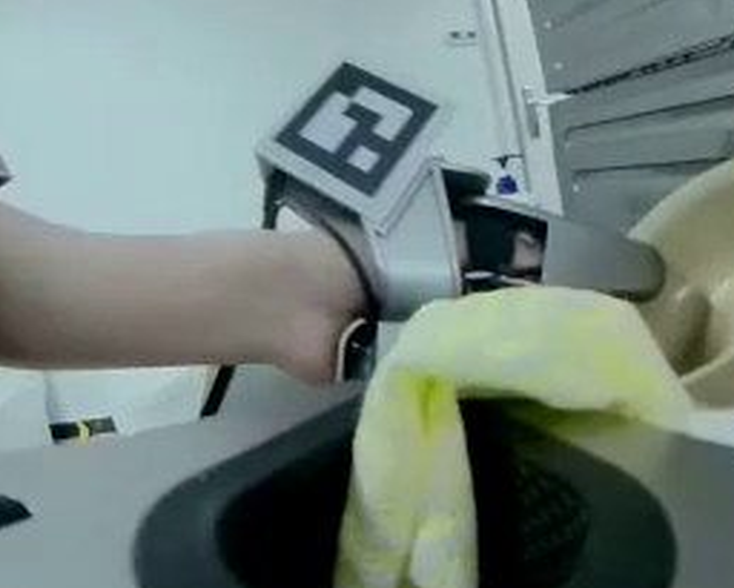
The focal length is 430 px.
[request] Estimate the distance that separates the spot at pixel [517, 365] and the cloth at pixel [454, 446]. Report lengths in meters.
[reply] 0.020 meters.
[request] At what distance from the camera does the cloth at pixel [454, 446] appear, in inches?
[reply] 3.3 inches.
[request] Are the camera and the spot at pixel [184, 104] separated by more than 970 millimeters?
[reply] Yes.
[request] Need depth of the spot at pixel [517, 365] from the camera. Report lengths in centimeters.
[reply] 8.0 centimeters.
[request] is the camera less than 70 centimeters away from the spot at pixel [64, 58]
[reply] No.
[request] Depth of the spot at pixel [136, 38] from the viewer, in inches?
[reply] 70.7 inches.
